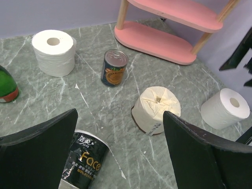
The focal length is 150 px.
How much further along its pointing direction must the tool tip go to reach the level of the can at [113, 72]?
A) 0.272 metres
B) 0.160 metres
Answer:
A
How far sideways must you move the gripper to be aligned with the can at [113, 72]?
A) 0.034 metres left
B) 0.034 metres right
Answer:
A
